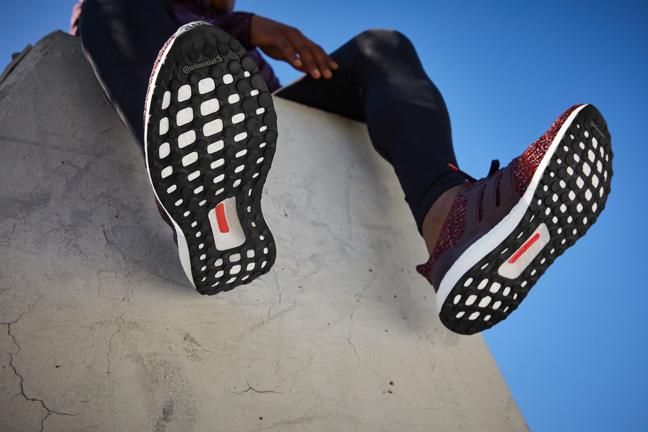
The shoe outsole seen at <210, 155> sits 517 millimeters from the camera.
Taking its longest dimension, the shoe outsole seen at <210, 155> measures about 280 millimeters.
